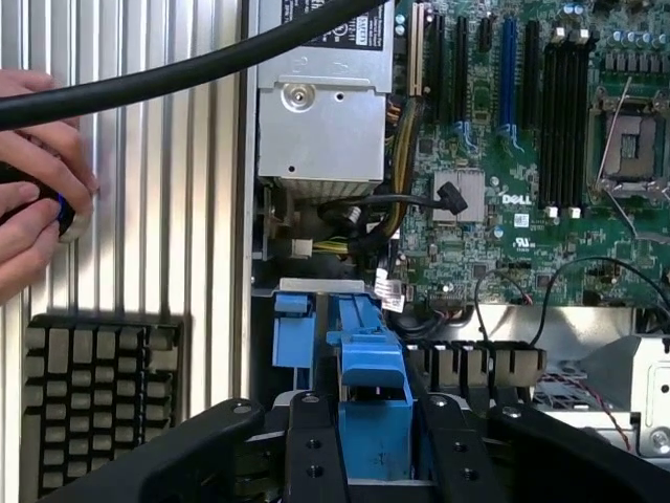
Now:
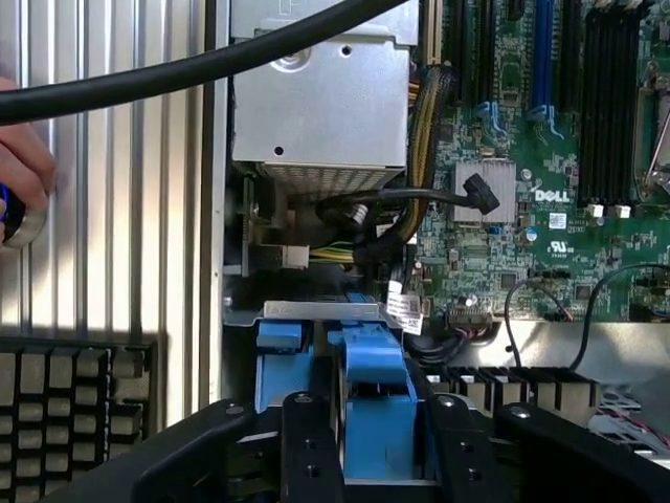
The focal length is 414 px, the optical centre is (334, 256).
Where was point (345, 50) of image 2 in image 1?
[339, 96]
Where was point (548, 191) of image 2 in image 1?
[513, 195]
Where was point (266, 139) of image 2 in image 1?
[282, 161]
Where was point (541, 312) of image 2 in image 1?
[508, 298]
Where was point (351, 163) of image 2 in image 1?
[343, 178]
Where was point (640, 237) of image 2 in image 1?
[591, 234]
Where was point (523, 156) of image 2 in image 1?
[493, 166]
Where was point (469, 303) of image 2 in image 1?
[446, 289]
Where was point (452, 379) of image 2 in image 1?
[427, 347]
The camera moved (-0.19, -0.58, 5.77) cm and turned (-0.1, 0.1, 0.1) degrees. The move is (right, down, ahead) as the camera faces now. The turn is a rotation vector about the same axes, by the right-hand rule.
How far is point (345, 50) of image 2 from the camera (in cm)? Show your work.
Same point in image 1: (339, 96)
Lens distortion: small
With the camera's turn undone = (339, 96) rotated by (0.1, -0.1, -0.1) degrees = (338, 95)
Disparity in y = 95 - 50 = 45 px
Pixels from centre = 95 - 256 = -161 px
Depth = (focal length × move down - pixels from centre × move ahead) / disparity = (414 × (-0.58) - (-161) × 5.77) / 45 = (-240.12 - (-928.97)) / 45 = 688.85 / 45 = 15.3 cm
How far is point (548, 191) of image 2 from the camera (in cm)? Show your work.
Same point in image 1: (513, 195)
Lens distortion: small
With the camera's turn undone = (513, 195) rotated by (0.1, -0.1, -0.1) degrees = (512, 194)
Disparity in x = 512 - 548 = -36 px
Pixels from centre = 512 - 334 = 178 px
Depth = (focal length × move right - pixels from centre × move ahead) / disparity = (414 × (-0.19) - 178 × 5.77) / (-36) = (-78.66 - 1027.06) / (-36) = -1105.72 / (-36) = 30.7 cm
